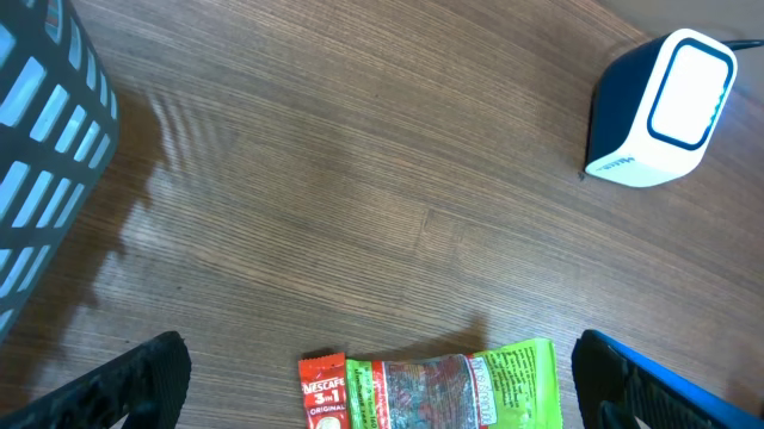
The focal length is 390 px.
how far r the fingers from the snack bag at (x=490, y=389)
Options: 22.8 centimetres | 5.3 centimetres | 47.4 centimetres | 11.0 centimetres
22.8 centimetres
